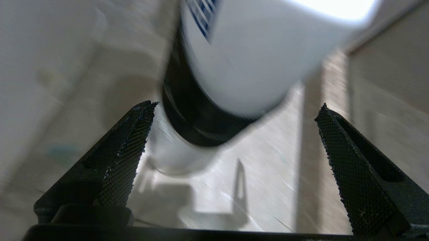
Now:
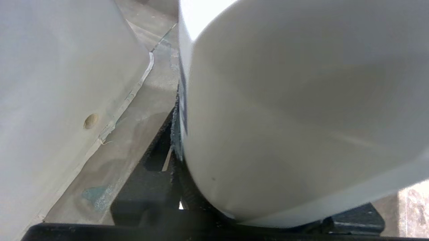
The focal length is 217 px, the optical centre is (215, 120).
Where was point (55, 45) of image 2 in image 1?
out of view
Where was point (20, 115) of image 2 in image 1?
out of view
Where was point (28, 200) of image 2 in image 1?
out of view
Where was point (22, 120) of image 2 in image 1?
out of view
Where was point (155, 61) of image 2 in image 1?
[106, 20]
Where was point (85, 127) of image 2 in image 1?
[41, 82]
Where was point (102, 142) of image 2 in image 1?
[59, 102]
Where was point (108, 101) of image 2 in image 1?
[62, 58]
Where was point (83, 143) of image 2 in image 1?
[39, 101]
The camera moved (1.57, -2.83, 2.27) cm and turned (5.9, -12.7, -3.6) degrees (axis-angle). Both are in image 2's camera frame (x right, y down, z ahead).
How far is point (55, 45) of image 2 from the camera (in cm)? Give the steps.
In image 1: out of view, so can't triangulate
Depth by eye: about 16.5 cm
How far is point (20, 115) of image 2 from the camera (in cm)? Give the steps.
In image 1: out of view, so can't triangulate
Depth by eye: about 16.0 cm
